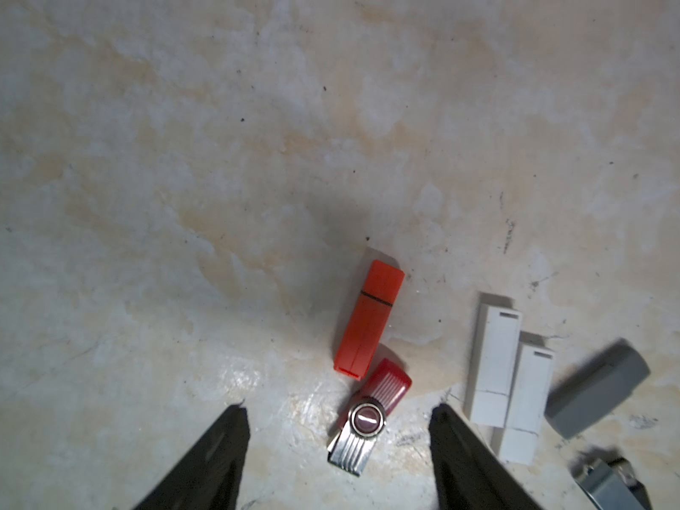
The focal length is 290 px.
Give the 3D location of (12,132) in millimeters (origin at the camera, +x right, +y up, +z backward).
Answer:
(-163, 57, -145)

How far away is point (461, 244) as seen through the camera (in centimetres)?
14.7

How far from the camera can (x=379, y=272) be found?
0.454 feet

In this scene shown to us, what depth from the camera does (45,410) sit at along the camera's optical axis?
14.7 centimetres

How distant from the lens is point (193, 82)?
0.475 feet

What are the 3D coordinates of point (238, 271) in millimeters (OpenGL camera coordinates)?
(-51, -8, -146)

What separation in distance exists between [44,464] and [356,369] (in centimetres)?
16.6

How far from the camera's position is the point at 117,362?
0.147m

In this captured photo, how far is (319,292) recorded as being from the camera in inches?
5.77

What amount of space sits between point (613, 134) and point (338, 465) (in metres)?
0.211

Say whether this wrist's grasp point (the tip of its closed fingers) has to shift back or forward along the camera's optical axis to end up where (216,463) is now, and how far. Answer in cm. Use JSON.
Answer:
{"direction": "back", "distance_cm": 2.2}

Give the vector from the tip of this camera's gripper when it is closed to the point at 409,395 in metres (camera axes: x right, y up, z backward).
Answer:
(0.035, -0.017, -0.052)

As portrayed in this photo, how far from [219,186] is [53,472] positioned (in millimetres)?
161

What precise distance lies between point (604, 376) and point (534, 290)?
0.165ft

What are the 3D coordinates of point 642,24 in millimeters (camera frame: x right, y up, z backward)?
(158, 112, -146)

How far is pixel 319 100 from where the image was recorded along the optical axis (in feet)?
0.477

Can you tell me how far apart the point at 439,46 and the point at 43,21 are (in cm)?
19.8

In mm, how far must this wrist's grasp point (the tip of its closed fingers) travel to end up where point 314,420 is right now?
62

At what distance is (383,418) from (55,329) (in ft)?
0.558

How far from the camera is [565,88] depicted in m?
0.146

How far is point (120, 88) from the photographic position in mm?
145

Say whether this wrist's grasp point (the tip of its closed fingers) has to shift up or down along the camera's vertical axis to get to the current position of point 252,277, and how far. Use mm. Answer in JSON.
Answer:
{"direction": "up", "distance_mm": 40}
